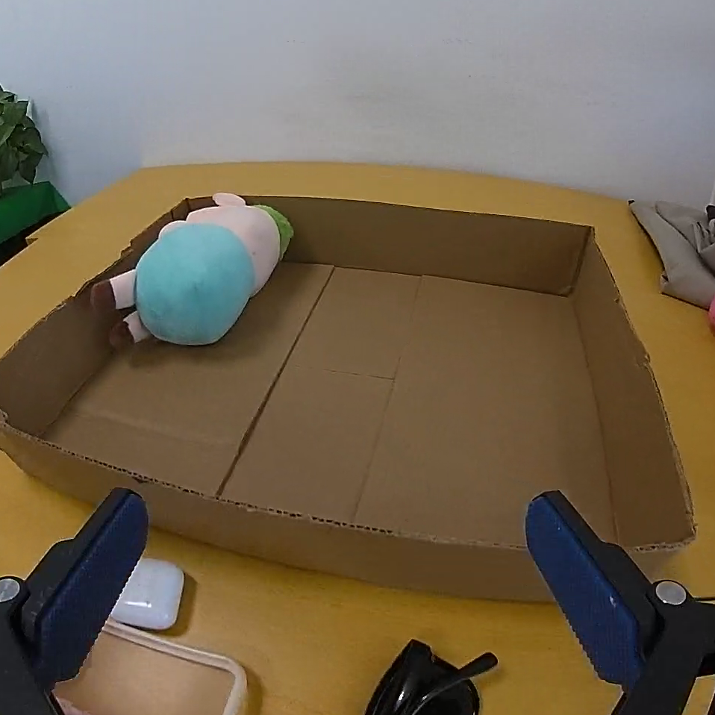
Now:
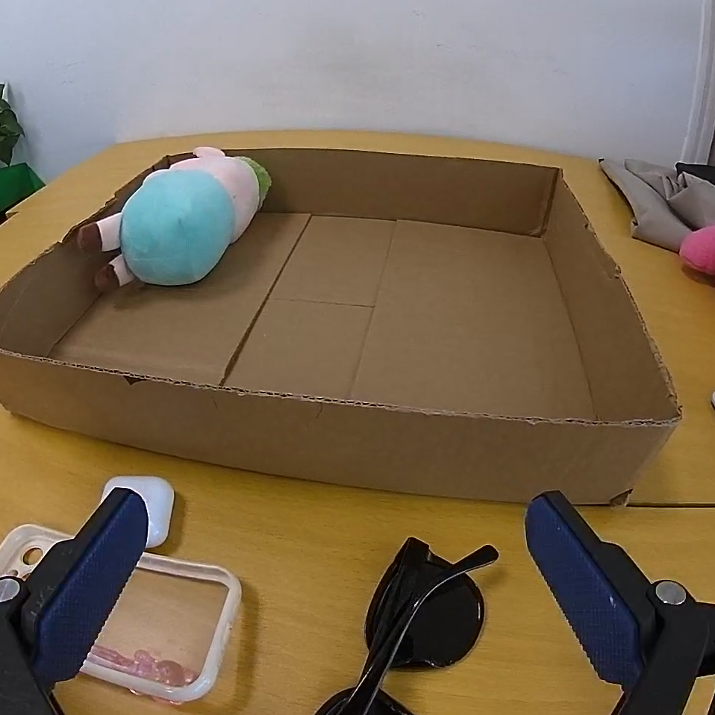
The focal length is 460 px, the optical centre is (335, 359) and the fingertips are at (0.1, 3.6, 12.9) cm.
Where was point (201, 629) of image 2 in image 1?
[208, 713]
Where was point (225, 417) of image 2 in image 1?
[233, 523]
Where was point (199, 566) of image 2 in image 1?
[207, 654]
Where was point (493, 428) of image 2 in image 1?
[503, 557]
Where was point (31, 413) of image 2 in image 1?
[41, 474]
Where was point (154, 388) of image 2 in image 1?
[163, 489]
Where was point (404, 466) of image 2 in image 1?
[413, 575]
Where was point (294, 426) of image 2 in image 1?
[304, 534]
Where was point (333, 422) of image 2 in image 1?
[342, 537]
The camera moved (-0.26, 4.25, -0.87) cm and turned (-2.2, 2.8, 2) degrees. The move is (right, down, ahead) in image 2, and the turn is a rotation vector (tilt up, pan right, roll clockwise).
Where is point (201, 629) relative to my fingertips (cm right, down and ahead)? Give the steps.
Same point in image 1: (208, 713)
Lens distortion: too large to triangulate
Estimated depth: about 18.5 cm
Right of the camera: about -6.4 cm
Down from the camera: about 12.9 cm
Offset = (right, down, depth) - fingertips = (-6.4, 12.9, 18.5) - (0.1, 3.6, 12.9) = (-6.5, 9.3, 5.6) cm
Is that point where the fingertips would close? no
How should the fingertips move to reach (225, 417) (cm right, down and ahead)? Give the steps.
Same point in image 1: (233, 523)
Lens distortion: too large to triangulate
Estimated depth: about 20.9 cm
Right of the camera: about -5.2 cm
Down from the camera: about 2.7 cm
Offset = (right, down, depth) - fingertips = (-5.2, 2.7, 20.9) - (0.1, 3.6, 12.9) = (-5.3, -0.9, 8.0) cm
Is that point where the fingertips would close? no
